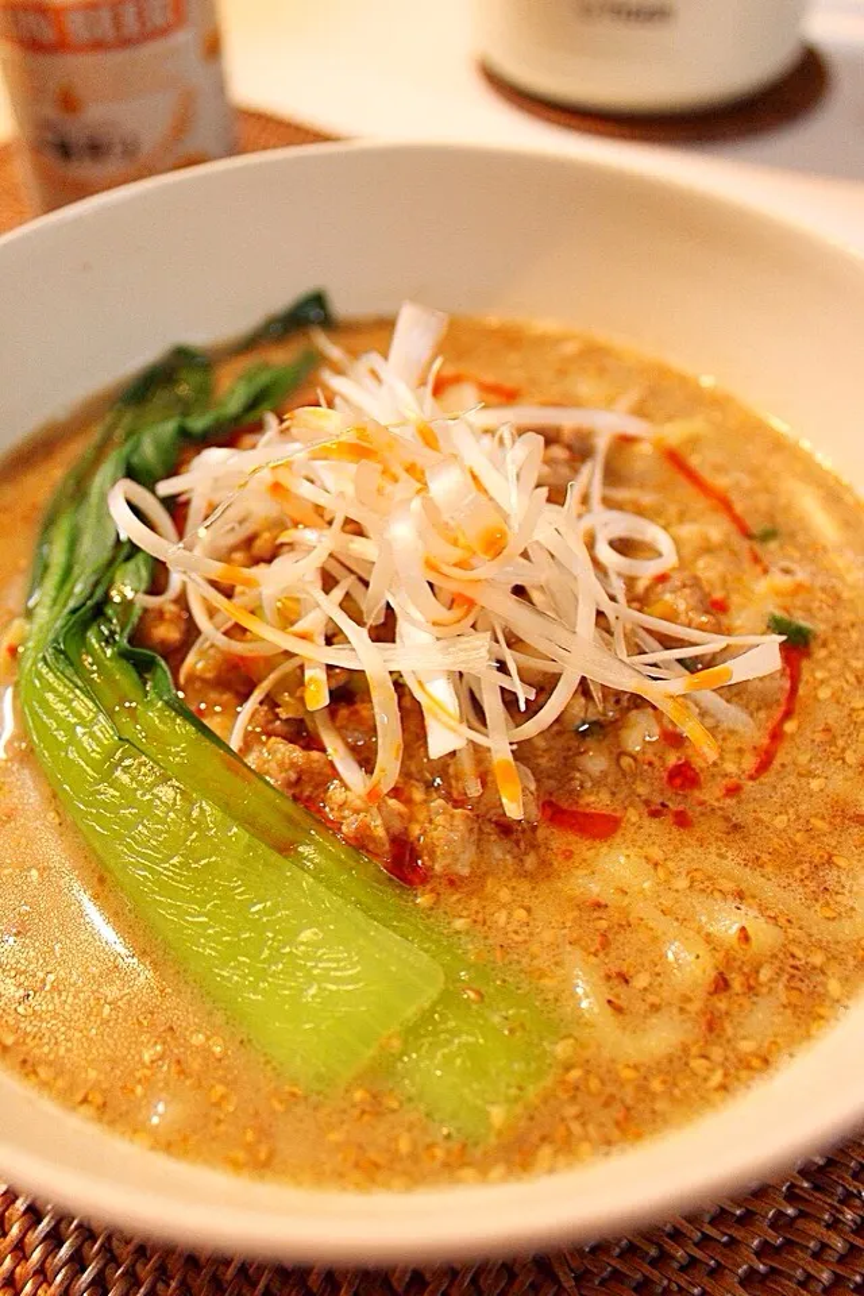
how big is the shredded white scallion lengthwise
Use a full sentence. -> The longest measurement of the shredded white scallion is around 10.8 centimeters.
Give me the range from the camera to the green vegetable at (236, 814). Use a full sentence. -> Along the camera's viewing axis, the green vegetable at (236, 814) is 27.4 centimeters out.
